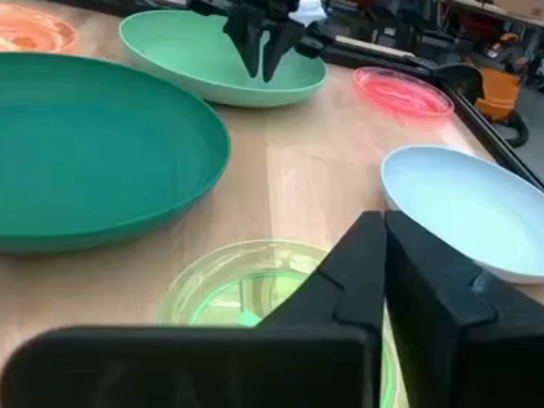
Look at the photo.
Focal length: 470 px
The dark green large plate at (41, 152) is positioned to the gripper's left.
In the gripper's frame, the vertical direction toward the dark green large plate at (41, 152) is down.
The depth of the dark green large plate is 31.8 cm.
